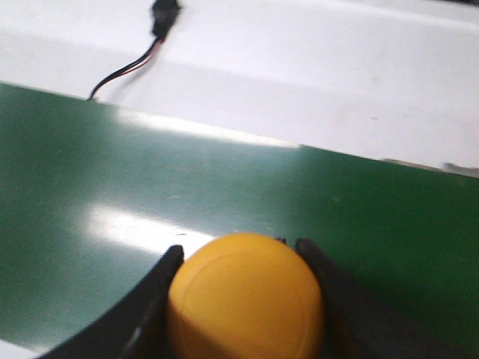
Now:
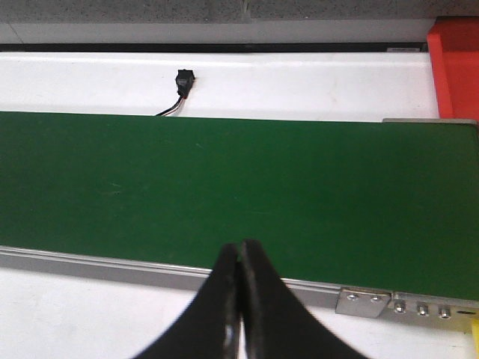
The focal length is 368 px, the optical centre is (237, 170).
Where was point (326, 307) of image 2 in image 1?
out of view
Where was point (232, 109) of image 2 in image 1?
[227, 72]
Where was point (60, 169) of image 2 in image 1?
out of view
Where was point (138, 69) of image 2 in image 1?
out of view
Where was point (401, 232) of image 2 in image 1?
out of view
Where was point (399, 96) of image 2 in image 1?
[472, 87]
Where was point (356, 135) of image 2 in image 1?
[403, 190]
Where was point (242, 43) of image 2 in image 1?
out of view
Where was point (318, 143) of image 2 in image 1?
[341, 193]
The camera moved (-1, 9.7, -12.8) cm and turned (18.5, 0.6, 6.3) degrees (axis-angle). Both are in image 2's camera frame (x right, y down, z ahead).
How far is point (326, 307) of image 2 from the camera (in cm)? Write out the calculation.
Same point in image 1: out of view, so can't triangulate
Estimated depth ≈ 31.0 cm
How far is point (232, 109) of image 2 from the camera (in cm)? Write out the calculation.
Same point in image 1: (227, 72)
Lens distortion: small
With the camera's turn undone = (227, 72) rotated by (-18.5, -0.6, -6.3) degrees = (220, 195)
Shift in y = 195 - 109 = 86 px
Pixels from centre = 195 - 170 = 25 px
Depth = (focal length * move down - pixels from centre * move ahead) / shift = (368 * 9.7 - 25 * (-12.8)) / 86 = (3569.6 - (-320)) / 86 = 3889.6 / 86 = 45.2 cm
